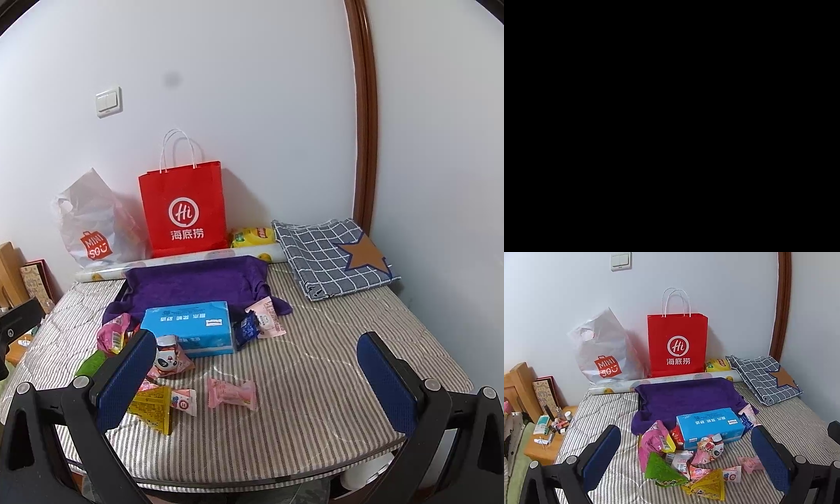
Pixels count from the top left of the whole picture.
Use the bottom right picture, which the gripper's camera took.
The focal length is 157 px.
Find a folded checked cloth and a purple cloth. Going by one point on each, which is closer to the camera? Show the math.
Folded checked cloth: pixel (762, 378), depth ≈ 63.4 cm
Purple cloth: pixel (686, 398), depth ≈ 55.3 cm
Comparison: 55.3 < 63.4
Closer to the camera: purple cloth
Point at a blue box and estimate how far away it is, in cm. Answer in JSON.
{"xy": [709, 427], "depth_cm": 35.2}
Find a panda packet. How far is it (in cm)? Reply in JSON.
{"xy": [709, 450], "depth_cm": 28.2}
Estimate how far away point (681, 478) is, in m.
0.268
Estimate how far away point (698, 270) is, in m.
0.545
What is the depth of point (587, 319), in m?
0.547
